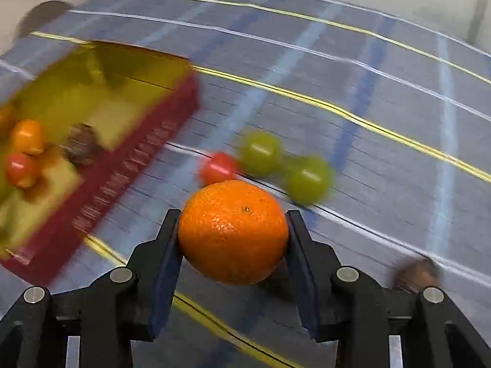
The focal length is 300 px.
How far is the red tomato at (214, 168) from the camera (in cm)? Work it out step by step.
Actual size ≈ 2.8 cm
Edge pixels: (198, 172), (236, 163)
Size in the image = √((236 − 198)² + (172 − 163)²) = 39 px
Distance from the camera = focal length × actual size ÷ size in the image = 300 × 2.8 ÷ 39 = 21.5 cm
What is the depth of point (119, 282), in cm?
7.1
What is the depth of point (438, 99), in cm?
29.2
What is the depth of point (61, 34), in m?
0.49
